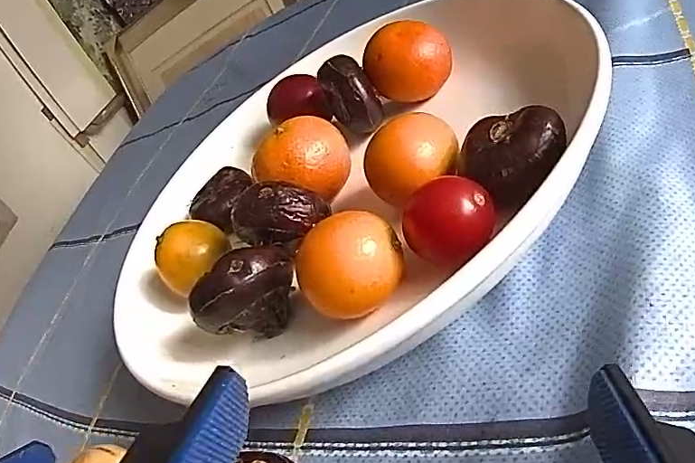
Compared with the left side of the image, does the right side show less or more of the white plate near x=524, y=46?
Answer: More.
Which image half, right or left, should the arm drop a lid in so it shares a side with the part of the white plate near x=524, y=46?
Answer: Right.
